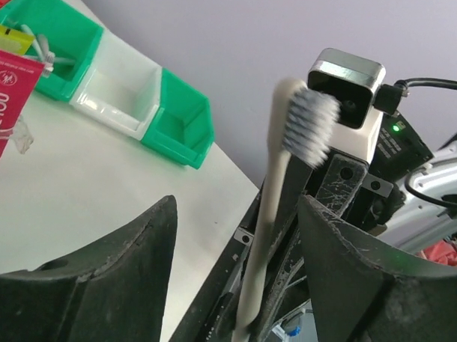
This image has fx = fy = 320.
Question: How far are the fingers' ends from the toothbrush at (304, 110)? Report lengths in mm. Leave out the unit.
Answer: 74

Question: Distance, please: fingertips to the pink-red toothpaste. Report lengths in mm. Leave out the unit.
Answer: 264

